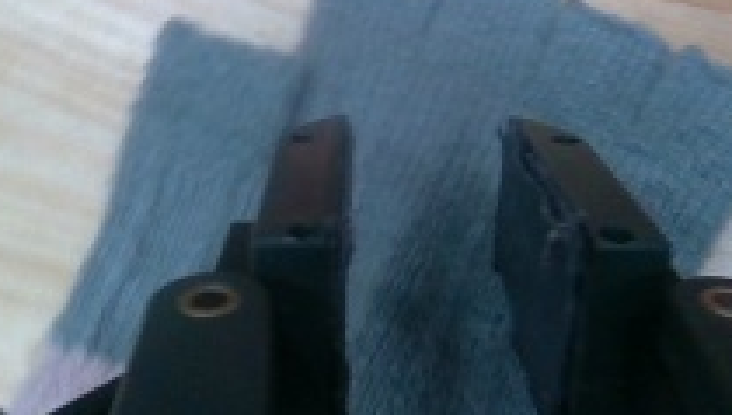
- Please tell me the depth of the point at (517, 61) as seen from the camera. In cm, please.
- Depth: 13.9 centimeters.
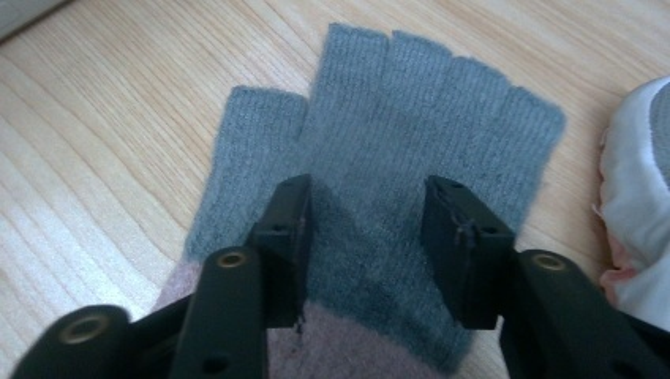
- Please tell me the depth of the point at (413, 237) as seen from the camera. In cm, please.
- Depth: 9.2 centimeters.
